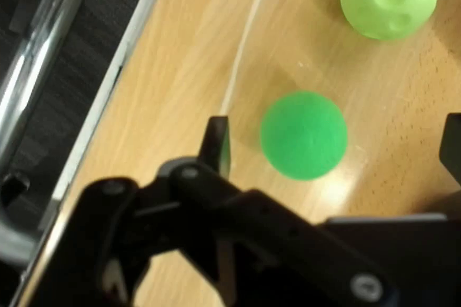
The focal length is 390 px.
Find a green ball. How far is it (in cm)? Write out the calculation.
Pixel: (303, 135)
Opposite edges: (283, 96), (323, 175)
Span in pixels = √((323 − 283)² + (175 − 96)²) = 89 px
Real span ≈ 5.6 cm
Depth = focal length × real span / span in pixels = 390 × 5.6 / 89 = 24.5 cm
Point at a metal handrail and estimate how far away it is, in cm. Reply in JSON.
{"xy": [29, 87], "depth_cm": 24.8}
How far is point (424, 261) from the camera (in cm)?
8.2
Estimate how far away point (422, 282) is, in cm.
7.7
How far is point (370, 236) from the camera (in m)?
0.089
